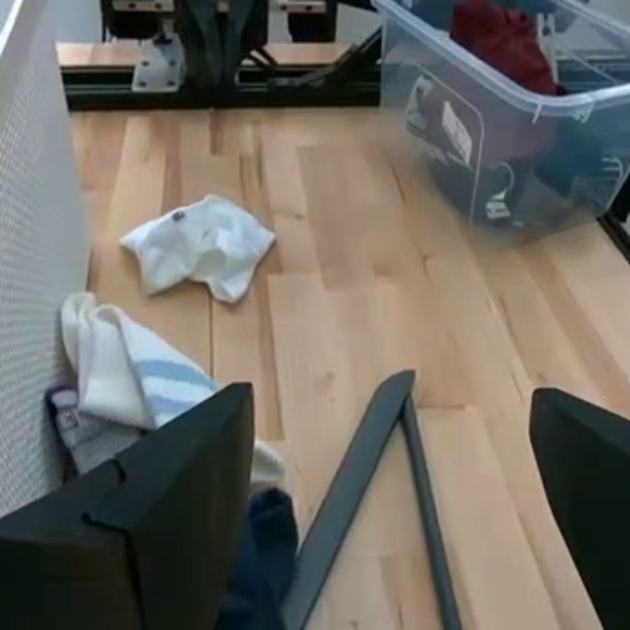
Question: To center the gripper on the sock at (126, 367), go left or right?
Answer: left

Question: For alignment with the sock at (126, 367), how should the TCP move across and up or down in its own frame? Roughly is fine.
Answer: left 14 cm and down 10 cm

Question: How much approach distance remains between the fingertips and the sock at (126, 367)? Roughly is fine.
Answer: 23 cm

